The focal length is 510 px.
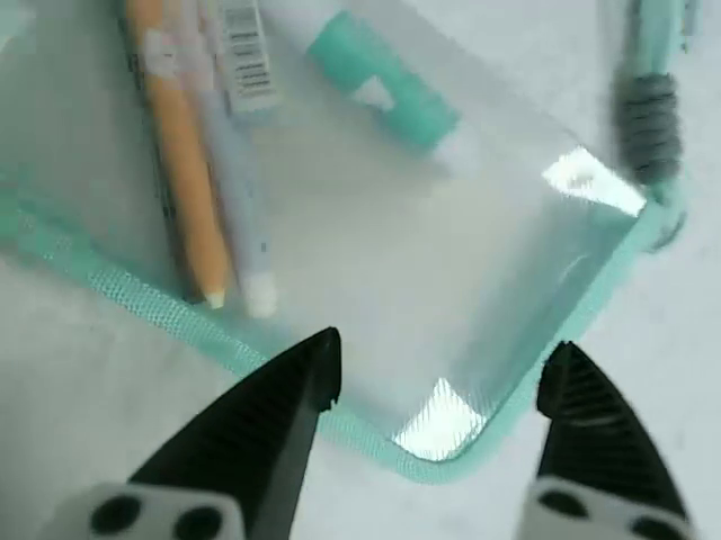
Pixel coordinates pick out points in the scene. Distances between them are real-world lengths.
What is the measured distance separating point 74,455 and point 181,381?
4.0 cm

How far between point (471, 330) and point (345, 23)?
11.8 centimetres

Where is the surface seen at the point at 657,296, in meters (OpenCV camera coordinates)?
(0.113, 0.010, 0.202)

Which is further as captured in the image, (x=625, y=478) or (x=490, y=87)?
(x=490, y=87)

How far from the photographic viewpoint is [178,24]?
167mm

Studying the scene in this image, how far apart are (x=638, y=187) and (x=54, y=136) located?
20.9cm

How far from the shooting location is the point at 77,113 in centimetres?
16.3

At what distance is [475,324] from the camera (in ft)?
0.623

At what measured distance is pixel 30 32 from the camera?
160 mm

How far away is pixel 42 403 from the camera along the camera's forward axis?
0.164 m

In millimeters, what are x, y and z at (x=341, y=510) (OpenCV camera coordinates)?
(-11, 86, 182)

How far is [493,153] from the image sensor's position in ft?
0.618

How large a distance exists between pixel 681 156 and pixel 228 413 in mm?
196

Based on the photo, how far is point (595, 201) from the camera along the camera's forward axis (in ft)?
0.643

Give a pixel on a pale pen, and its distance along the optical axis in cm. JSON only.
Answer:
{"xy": [239, 191], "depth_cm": 17.1}

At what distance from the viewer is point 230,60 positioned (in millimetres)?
171

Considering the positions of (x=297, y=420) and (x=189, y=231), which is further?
(x=189, y=231)
